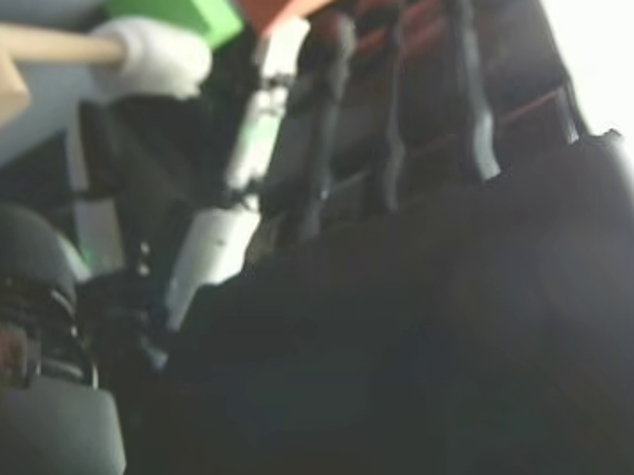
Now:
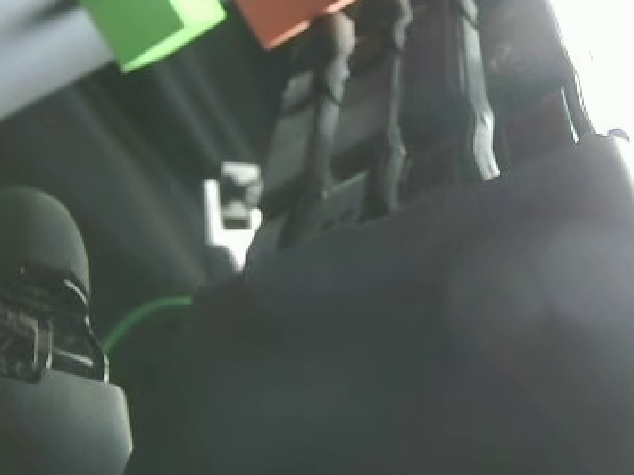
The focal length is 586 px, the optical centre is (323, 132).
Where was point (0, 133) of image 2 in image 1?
[51, 151]
